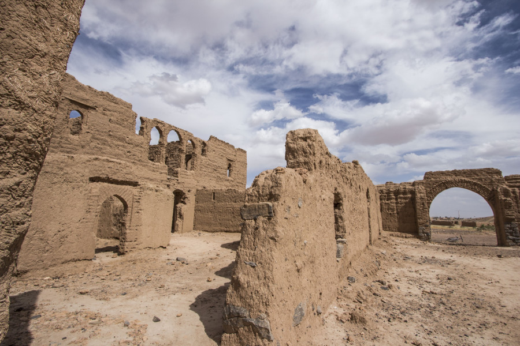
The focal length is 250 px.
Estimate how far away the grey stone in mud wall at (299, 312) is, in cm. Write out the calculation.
Endpoints: (301, 302), (296, 325)
Real size ≈ 31.2 cm
Apparent size = √((301 - 296)² + (325 - 302)²) = 24 px
Distance from the camera = focal length · real size / apparent size = 250 · 31.2 / 24 = 325.0 cm
